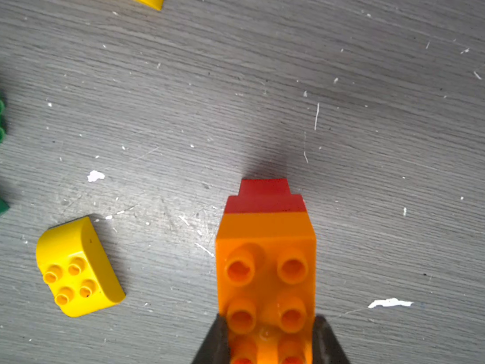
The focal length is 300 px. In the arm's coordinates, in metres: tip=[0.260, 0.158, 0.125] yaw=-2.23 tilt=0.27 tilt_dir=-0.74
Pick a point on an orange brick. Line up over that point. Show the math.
Orange brick: at (266, 274)
Spot straight below the gripper: (277, 330)
Error right in the picture ≈ -0.004 m
Error up in the picture ≈ 0.020 m
Picture right, in the arm's axes = (cos(yaw), sin(yaw)) = (cos(-2.23), sin(-2.23)) = (-0.612, -0.790)
Picture up, in the arm's axes = (-sin(yaw), cos(yaw)) = (0.790, -0.612)
Move = error right × picture right + error up × picture up = -0.004 × (-0.612, -0.790) + 0.020 × (0.790, -0.612) = (0.018, -0.009) m
Target = tip + move = (0.260, 0.158) + (0.018, -0.009) = (0.278, 0.149) m
Distance to move = √(0.018² + (-0.009)²) = 0.02012 m
Lined up already (within 0.02 m)? 0.02012 ≥ 0.02, so no
